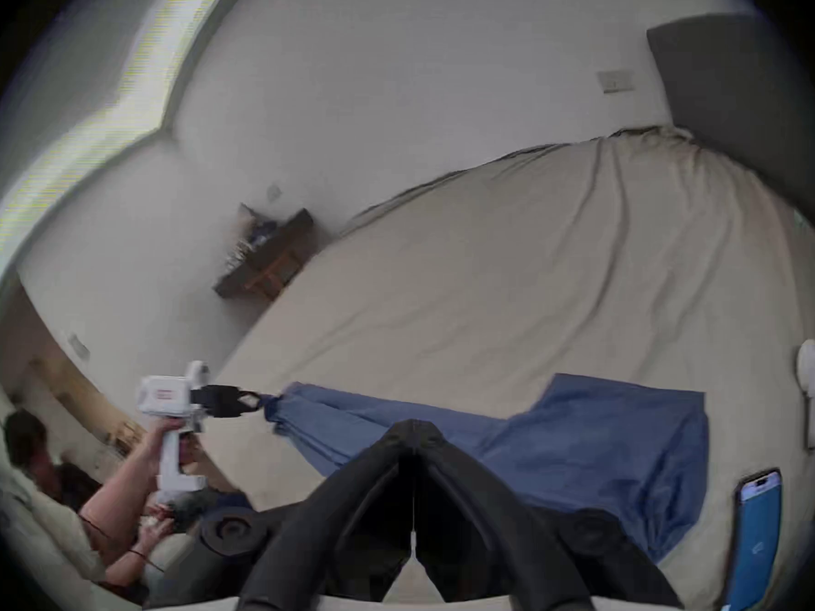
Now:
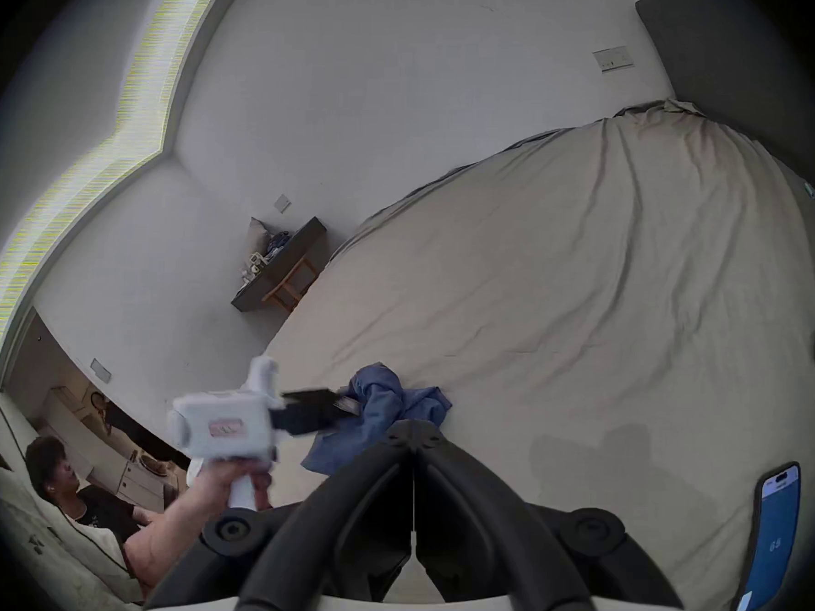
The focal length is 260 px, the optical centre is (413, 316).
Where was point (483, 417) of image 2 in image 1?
[457, 414]
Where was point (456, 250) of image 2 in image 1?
[441, 251]
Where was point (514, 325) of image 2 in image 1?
[493, 326]
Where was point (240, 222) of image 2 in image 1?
[228, 207]
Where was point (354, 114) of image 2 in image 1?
[355, 110]
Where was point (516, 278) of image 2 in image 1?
[499, 282]
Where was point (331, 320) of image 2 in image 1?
[312, 312]
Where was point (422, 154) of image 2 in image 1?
[417, 156]
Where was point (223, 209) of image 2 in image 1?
[214, 193]
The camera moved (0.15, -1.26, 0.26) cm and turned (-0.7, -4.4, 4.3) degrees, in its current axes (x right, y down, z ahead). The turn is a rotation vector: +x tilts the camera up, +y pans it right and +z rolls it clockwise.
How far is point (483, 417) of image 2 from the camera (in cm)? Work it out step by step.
Match in image 1: (457, 414)
Lens distortion: too large to triangulate
Estimated depth ≈ 30.2 cm
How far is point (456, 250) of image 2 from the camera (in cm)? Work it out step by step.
Match in image 1: (441, 251)
Lens distortion: small
With the camera's turn undone = (441, 251) rotated by (0.7, 4.4, -4.3) degrees = (456, 244)
Shift in y = 244 - 250 = -6 px, too small to triangulate
Estimated depth ≈ 63.5 cm
